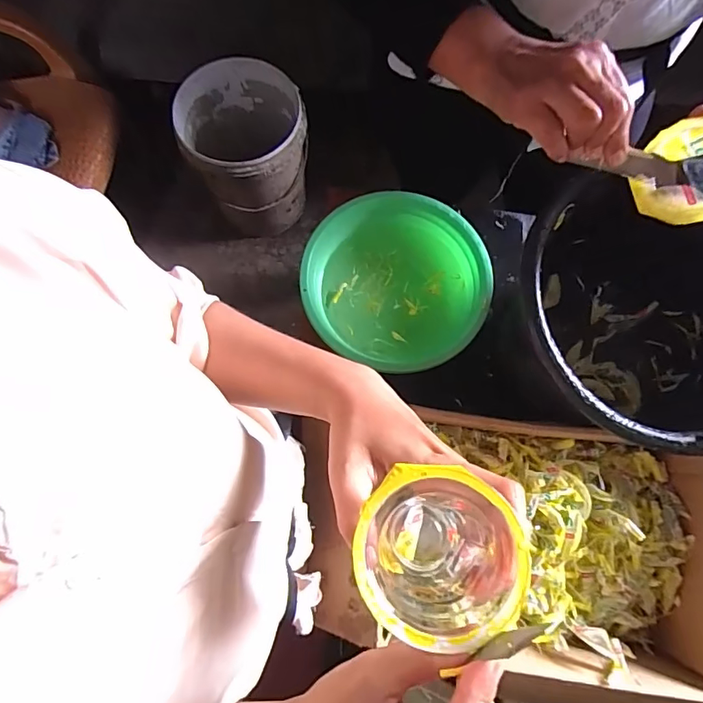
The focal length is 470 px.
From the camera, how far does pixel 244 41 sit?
1164 millimetres

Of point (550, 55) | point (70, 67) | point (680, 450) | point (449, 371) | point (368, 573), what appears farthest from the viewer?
point (70, 67)

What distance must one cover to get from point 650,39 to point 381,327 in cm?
39.9

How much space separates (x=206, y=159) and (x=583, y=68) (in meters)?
0.92

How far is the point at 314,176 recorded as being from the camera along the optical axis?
1.51 meters

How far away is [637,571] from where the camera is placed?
1.617ft

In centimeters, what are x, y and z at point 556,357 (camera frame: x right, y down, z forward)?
(18.1, 0.5, 41.6)

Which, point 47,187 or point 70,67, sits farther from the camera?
point 70,67

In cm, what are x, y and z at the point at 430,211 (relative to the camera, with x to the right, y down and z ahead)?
(10.3, -18.2, 61.2)

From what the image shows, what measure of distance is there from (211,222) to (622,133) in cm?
120.4

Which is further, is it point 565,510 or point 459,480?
point 565,510

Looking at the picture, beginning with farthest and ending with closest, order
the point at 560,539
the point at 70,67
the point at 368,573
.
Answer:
the point at 70,67 → the point at 560,539 → the point at 368,573

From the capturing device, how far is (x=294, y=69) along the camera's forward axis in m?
1.22

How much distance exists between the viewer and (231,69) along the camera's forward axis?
114.6cm

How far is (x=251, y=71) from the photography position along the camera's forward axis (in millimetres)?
1149

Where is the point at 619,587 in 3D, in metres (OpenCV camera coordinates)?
(0.276, 0.243, 0.486)

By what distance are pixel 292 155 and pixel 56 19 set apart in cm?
64.2

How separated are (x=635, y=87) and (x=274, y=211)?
960 mm

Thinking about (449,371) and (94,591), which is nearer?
(94,591)

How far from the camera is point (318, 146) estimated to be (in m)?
1.43

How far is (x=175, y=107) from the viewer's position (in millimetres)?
1088

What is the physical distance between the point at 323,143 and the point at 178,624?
140.7cm

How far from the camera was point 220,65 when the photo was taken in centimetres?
114.1
